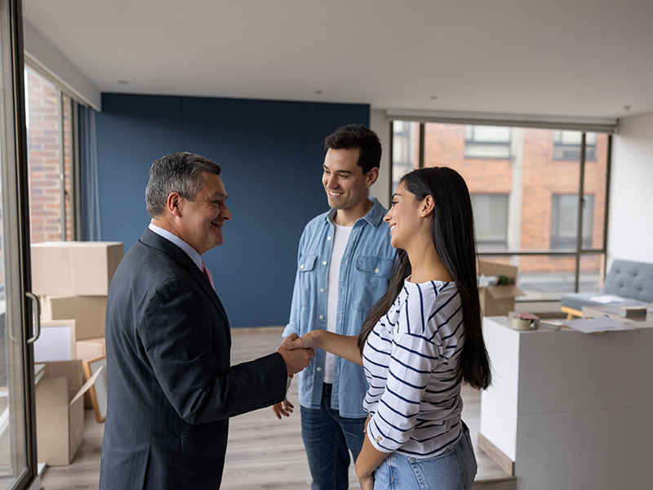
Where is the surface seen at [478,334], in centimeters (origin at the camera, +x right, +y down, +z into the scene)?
(35, 21, 109)

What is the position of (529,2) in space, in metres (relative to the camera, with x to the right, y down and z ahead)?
(1.17, -1.39, 2.73)

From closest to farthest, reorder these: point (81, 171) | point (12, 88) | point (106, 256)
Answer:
point (12, 88), point (106, 256), point (81, 171)

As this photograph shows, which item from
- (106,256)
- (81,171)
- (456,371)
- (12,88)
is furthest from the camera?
(81,171)

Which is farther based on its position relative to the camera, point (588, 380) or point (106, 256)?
point (106, 256)

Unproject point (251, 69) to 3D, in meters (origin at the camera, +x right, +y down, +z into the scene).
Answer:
(-0.65, -1.53, 4.13)

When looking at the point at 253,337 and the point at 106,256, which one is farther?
the point at 253,337

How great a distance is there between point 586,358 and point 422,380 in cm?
182

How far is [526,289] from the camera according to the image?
6.66 metres

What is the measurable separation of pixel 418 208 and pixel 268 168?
440 centimetres

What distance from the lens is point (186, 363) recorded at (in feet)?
3.32

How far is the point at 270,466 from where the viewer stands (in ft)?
8.93

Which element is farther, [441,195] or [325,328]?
[325,328]

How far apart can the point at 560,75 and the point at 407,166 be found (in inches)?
91.5

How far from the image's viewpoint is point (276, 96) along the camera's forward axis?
5215mm

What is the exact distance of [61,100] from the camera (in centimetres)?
442

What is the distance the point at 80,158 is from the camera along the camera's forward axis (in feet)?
16.0

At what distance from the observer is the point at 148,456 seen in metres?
1.10

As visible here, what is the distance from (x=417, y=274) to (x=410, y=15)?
2.33 m

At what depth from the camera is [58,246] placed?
10.8 feet

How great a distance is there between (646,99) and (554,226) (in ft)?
6.54

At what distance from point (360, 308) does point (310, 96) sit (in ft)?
13.3

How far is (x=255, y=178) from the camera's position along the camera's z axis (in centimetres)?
536
